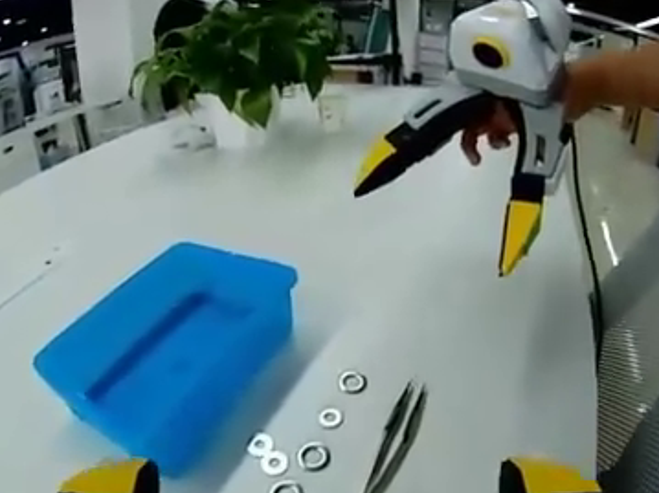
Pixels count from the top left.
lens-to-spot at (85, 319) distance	0.23 m.
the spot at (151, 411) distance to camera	0.22 m.
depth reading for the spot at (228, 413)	0.23 m.
